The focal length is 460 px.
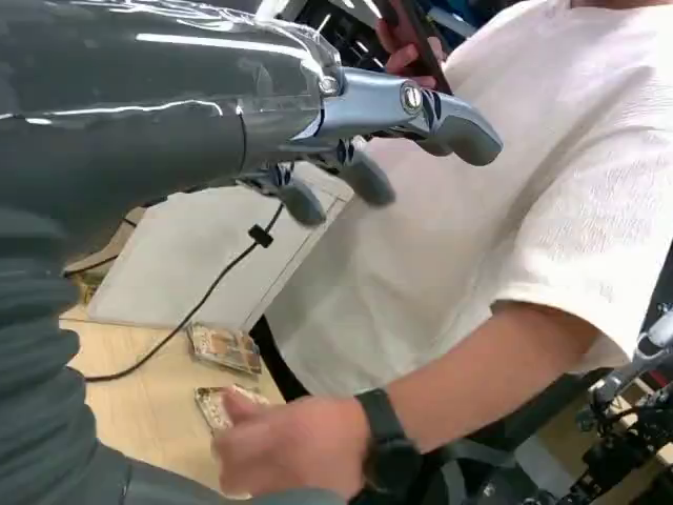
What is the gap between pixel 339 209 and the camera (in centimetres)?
55.2

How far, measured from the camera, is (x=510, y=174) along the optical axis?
0.48 metres

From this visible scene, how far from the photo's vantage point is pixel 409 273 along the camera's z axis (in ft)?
1.77

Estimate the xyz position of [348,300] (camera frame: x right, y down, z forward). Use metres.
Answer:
(0.017, 0.062, 0.589)

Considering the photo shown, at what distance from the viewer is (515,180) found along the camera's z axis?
1.556ft

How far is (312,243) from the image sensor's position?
56.2 centimetres

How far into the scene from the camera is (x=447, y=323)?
52.3 cm

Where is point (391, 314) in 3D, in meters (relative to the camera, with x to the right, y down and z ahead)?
(0.068, 0.075, 0.556)

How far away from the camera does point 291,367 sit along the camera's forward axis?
0.64 metres

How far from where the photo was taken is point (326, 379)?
606 millimetres

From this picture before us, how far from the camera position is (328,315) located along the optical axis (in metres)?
0.60

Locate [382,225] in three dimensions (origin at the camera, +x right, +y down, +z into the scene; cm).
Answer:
(5.7, -3.3, 55.8)
